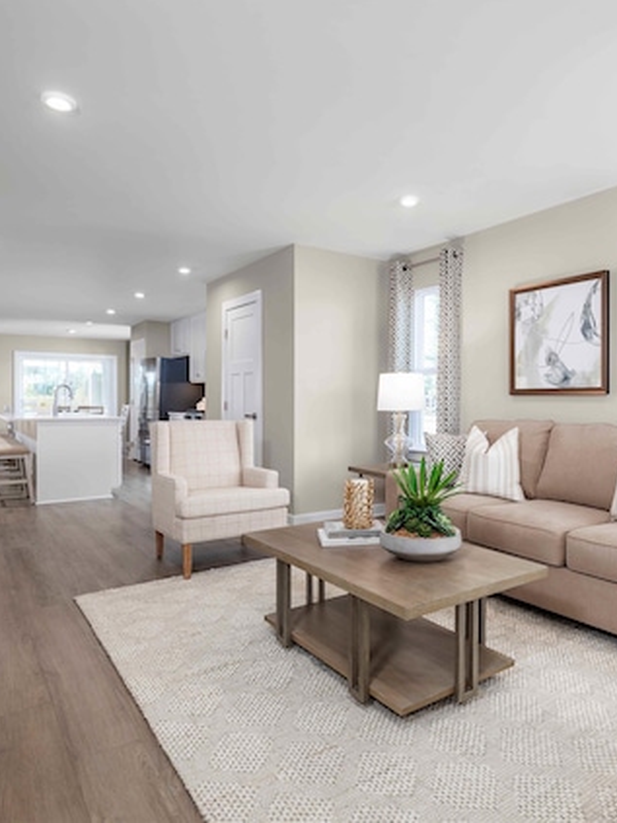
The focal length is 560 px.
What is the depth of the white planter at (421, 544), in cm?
221.1
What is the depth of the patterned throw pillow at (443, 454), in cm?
402.0
